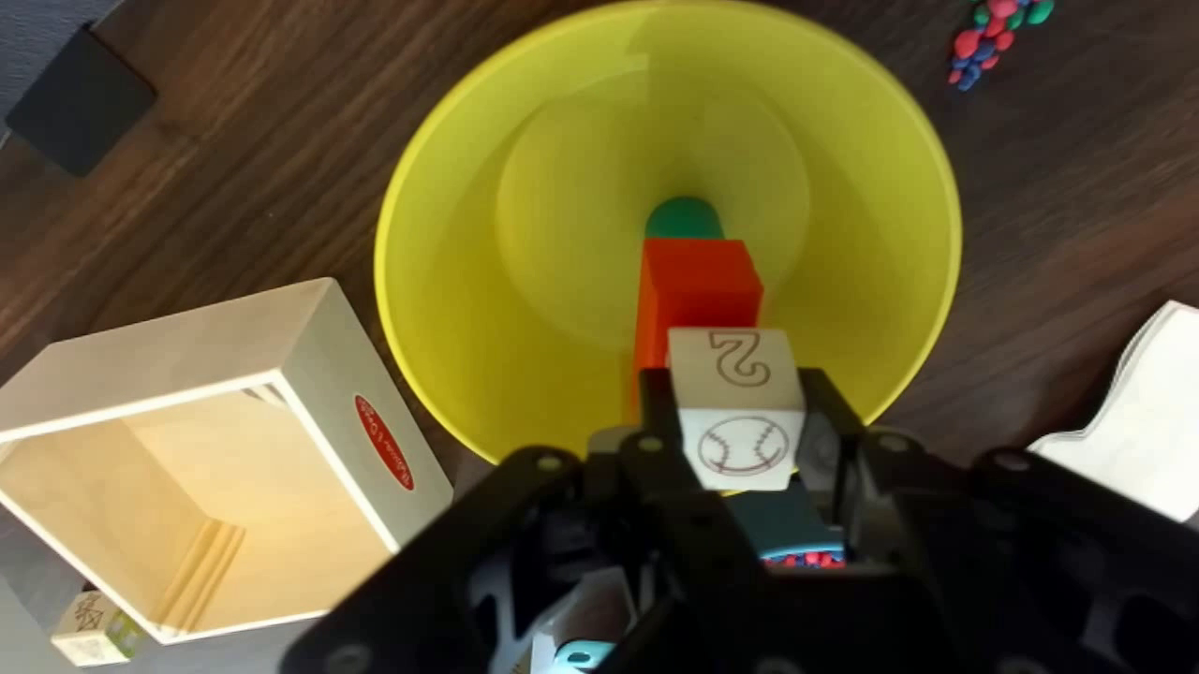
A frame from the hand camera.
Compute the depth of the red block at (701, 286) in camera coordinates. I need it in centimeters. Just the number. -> 17.8
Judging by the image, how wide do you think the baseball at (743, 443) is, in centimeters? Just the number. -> 2.1
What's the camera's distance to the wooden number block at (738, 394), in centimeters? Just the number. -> 15.4
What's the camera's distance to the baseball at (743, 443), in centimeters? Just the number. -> 15.6
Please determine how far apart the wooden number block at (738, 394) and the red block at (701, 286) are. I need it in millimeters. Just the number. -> 36
